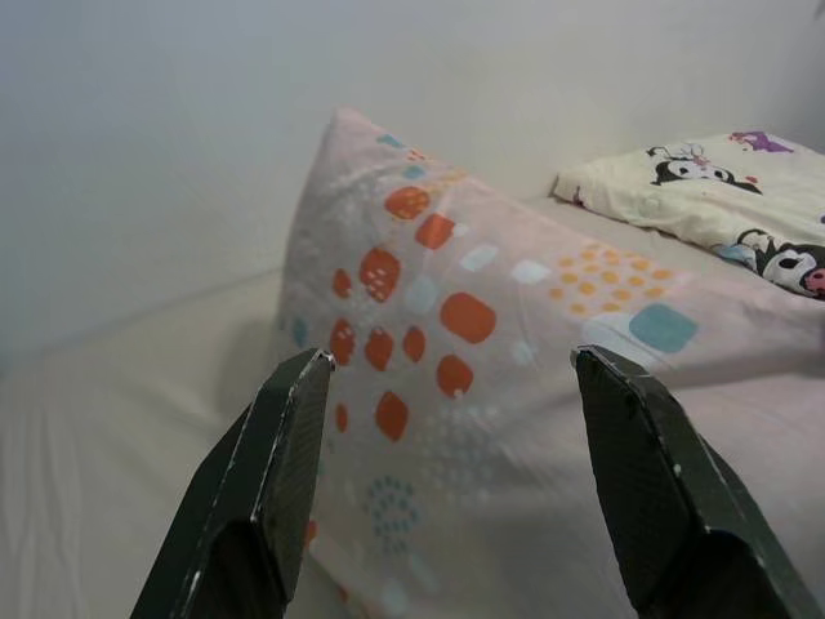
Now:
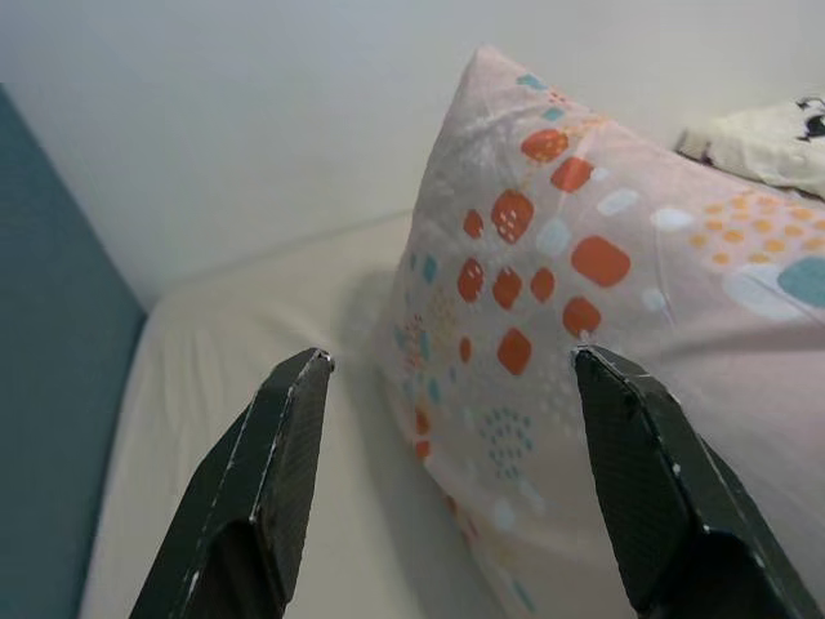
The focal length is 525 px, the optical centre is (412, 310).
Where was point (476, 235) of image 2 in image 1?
[345, 295]
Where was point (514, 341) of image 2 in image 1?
[391, 404]
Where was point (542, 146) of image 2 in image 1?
[404, 203]
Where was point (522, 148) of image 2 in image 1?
[385, 206]
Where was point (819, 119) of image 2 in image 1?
[666, 165]
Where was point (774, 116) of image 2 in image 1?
[629, 163]
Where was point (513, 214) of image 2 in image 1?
[381, 272]
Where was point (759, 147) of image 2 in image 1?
[621, 191]
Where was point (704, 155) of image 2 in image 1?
[575, 197]
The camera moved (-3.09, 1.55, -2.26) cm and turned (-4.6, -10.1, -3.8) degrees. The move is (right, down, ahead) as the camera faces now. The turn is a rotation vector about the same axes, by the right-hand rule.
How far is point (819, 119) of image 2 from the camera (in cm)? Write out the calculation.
Match in image 1: (666, 165)
Lens distortion: small
With the camera's turn undone = (666, 165) rotated by (4.6, 10.1, 3.8) degrees = (814, 122)
Shift in x = 814 - 819 = -5 px, too small to triangulate
Depth by eye ≈ 97.3 cm
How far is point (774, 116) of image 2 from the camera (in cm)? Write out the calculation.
Match in image 1: (629, 163)
Lens distortion: small
With the camera's turn undone = (629, 163) rotated by (4.6, 10.1, 3.8) degrees = (768, 119)
Shift in x = 768 - 774 = -6 px, too small to triangulate
Depth by eye ≈ 98.6 cm
